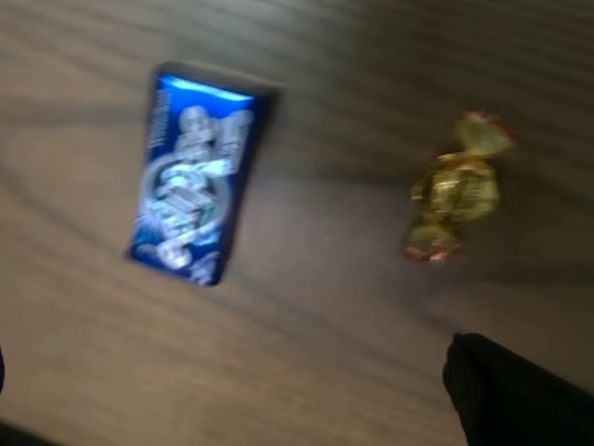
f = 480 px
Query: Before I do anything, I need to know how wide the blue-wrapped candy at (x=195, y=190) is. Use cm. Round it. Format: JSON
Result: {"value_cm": 4}
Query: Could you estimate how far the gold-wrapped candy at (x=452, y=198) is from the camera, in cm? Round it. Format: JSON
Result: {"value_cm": 16}
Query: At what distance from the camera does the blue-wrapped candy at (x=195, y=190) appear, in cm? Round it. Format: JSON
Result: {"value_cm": 17}
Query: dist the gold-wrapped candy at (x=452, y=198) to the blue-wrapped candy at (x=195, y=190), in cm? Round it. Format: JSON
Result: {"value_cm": 9}
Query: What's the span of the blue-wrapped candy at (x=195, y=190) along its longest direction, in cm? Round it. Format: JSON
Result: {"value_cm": 8}
